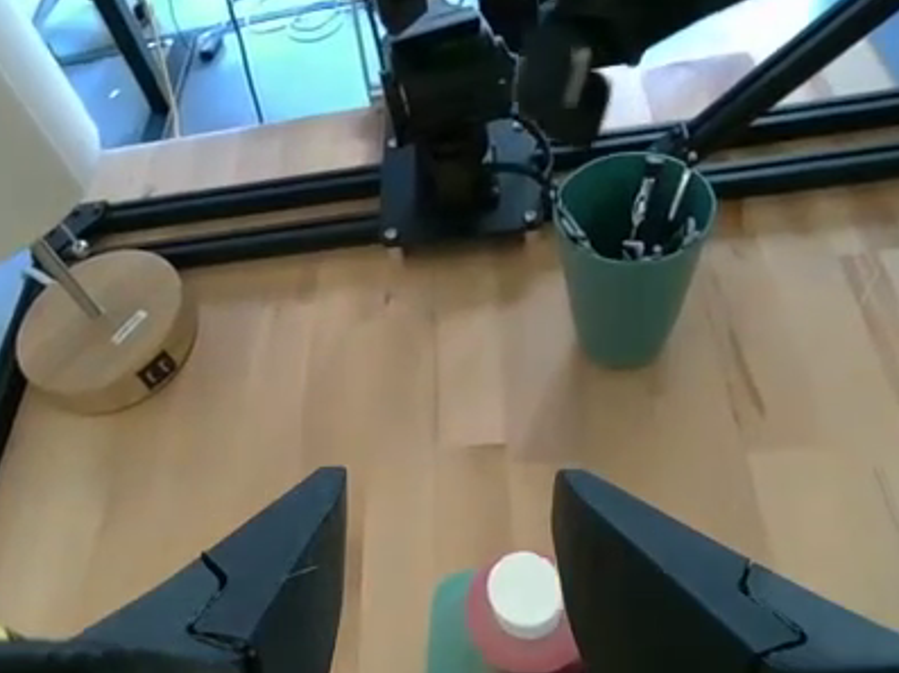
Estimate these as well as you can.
to line up with the gripper, the red bottle located at (521,635) should go in the frame to the left.
The way the red bottle located at (521,635) must go, vertically in the frame, to land at the green cup located at (628,293) is up.
versus the red bottle located at (521,635), the green cup located at (628,293) in camera depth: farther
For horizontal centring in the image, the green cup located at (628,293) has to move to the left.
